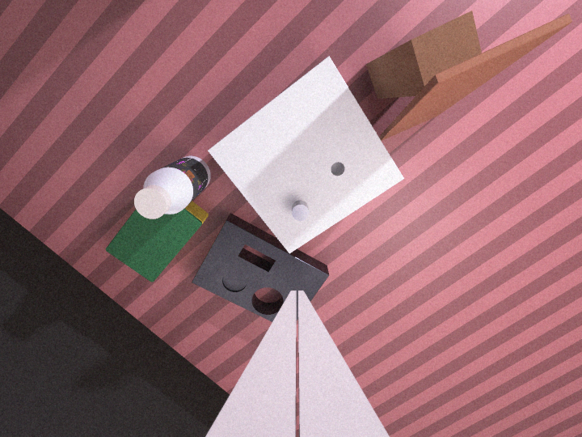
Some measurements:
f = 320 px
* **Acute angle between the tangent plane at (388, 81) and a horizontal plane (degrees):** 90
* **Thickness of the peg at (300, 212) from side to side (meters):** 0.02
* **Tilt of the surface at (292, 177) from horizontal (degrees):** 0
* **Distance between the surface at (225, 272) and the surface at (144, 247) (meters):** 0.11
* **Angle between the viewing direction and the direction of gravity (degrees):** 19
